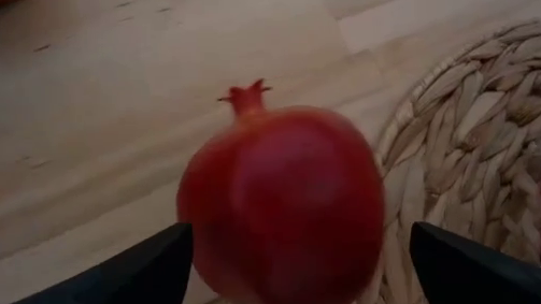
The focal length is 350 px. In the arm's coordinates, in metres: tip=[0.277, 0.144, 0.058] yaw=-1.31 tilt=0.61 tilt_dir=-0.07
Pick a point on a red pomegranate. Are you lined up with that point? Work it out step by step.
Red pomegranate: at (283, 208)
Going straight down, the gripper lands at: (307, 238)
Error right in the image ≈ -0.009 m
Error up in the image ≈ 0.008 m
Image right, in the arm's axes = (cos(yaw), sin(yaw)) = (cos(-1.31), sin(-1.31)) = (0.258, -0.966)
Image up, in the arm's axes = (-sin(yaw), cos(yaw)) = (0.966, 0.258)
Move = error right × image right + error up × image up = -0.009 × (0.258, -0.966) + 0.008 × (0.966, 0.258) = (0.005, 0.011) m
Goal = tip + move = (0.277, 0.144) + (0.005, 0.011) = (0.282, 0.155) m
Distance to move = √(0.005² + 0.011²) = 0.012 m
Lined up (within 0.02 m)? 0.012 < 0.02, so yes
